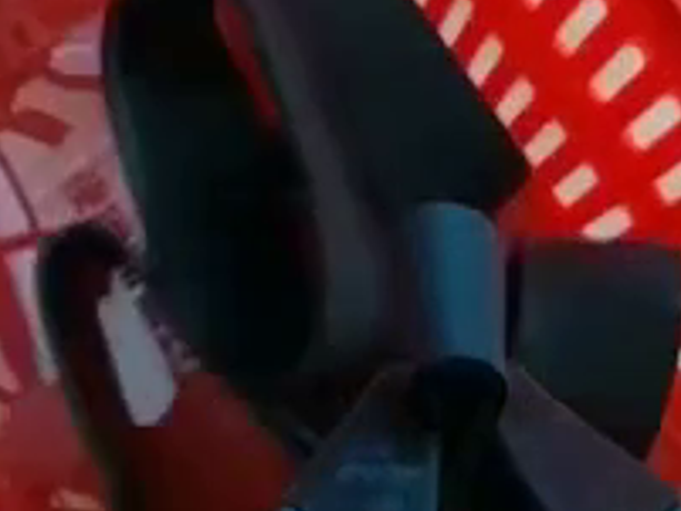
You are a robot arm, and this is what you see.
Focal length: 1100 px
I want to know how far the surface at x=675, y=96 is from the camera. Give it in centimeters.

It's 11.6 centimeters away.

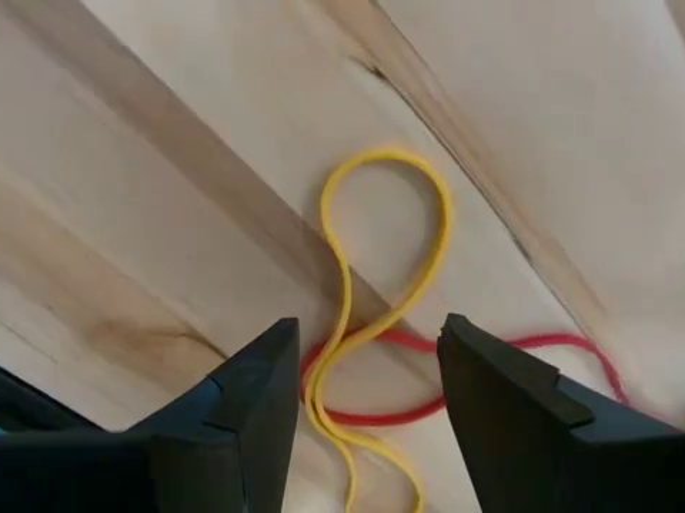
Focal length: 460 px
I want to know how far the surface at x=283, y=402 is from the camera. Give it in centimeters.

It's 8.0 centimeters away.

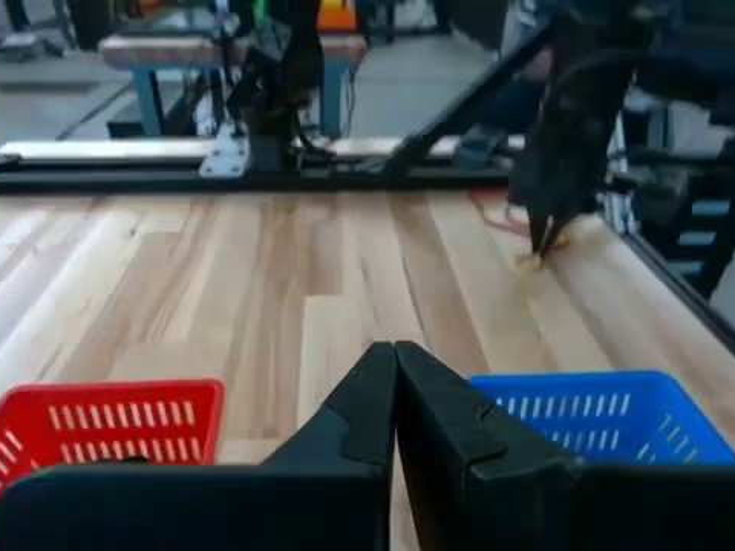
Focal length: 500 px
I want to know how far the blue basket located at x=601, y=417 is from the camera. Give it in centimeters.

It's 27.5 centimeters away.

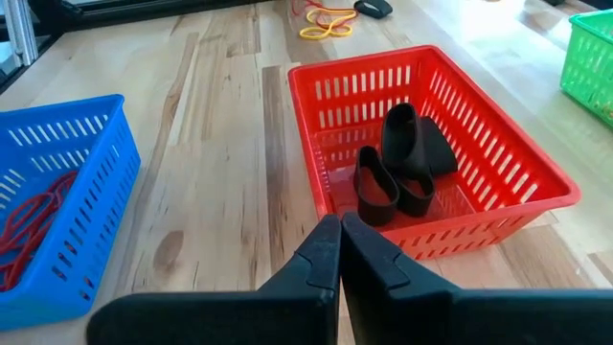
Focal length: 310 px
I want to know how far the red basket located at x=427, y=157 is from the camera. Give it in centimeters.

It's 19.6 centimeters away.

